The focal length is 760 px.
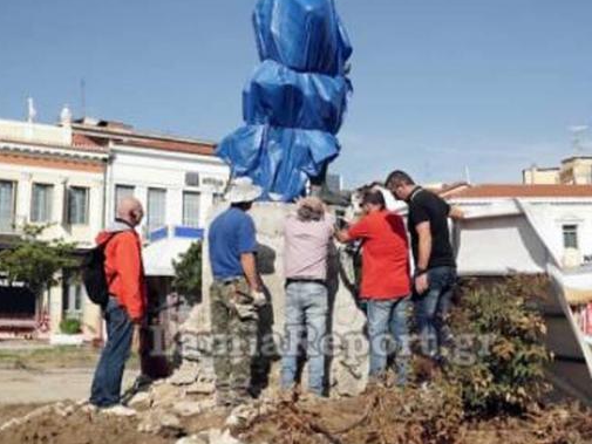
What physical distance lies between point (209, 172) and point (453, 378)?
35939 mm

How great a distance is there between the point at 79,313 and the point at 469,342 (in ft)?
107

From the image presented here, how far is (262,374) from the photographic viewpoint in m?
6.79

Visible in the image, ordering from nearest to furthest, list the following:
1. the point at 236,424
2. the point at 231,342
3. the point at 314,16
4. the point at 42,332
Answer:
the point at 236,424, the point at 231,342, the point at 314,16, the point at 42,332

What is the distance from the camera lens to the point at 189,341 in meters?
6.90

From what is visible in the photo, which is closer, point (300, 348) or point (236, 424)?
point (236, 424)

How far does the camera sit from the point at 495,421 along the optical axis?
491 centimetres

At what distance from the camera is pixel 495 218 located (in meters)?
5.87

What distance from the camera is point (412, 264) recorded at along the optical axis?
20.8 ft

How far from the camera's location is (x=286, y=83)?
8.02 meters

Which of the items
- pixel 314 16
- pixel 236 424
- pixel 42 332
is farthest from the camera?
pixel 42 332

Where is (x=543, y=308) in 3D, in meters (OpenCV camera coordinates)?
(1.76, 0.62, 5.35)

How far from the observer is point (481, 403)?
16.0 ft

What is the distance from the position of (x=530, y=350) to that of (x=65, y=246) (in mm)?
29609

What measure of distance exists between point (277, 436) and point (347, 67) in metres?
4.94

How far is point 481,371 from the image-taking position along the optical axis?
478cm

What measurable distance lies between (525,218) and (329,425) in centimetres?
204

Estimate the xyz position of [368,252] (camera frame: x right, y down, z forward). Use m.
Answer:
(0.60, 0.25, 6.24)

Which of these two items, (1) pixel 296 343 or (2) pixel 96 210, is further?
(2) pixel 96 210

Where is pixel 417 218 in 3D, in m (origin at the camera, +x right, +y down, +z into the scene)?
(0.99, -0.03, 6.10)

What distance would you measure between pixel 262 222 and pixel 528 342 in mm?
2998

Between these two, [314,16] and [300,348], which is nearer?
[300,348]

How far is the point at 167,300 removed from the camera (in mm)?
9783
